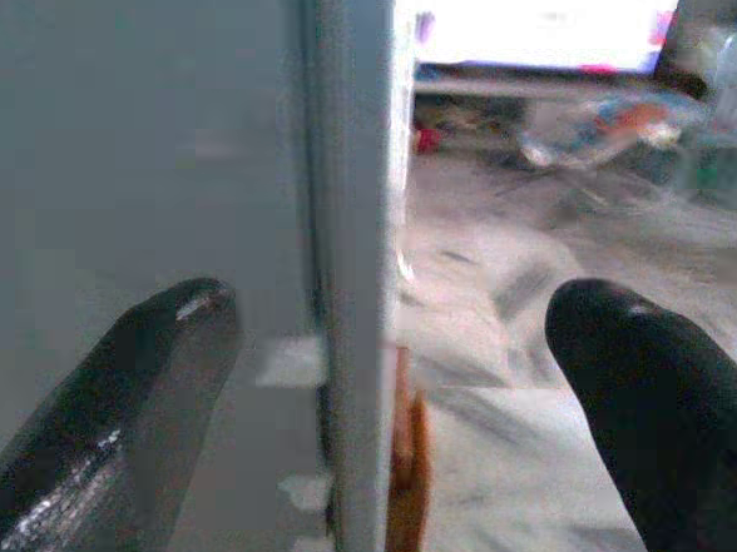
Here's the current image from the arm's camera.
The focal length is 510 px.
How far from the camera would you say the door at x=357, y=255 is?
24.3 cm, roughly.

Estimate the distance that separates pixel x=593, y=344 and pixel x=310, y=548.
Estimated: 38.7 cm.

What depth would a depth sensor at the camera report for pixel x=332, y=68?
Somewhere near 18.8 cm.

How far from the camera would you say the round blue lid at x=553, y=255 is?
I'd need a view that shows the round blue lid, and this one doesn't.

